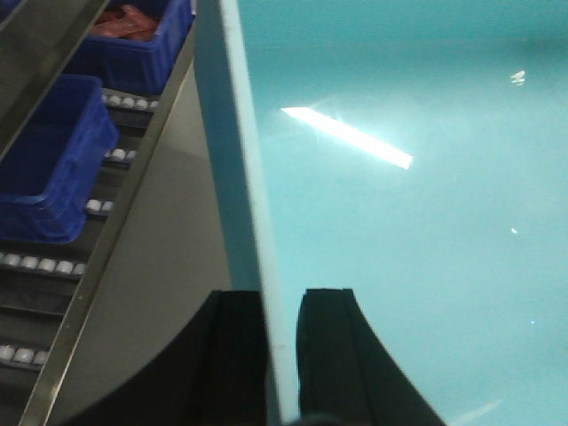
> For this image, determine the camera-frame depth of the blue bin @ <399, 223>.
About 21.8 cm
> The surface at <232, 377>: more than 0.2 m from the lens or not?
Nope
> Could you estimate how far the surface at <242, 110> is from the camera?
About 11.7 cm
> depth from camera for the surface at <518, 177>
About 24.5 cm
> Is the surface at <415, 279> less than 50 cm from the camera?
Yep
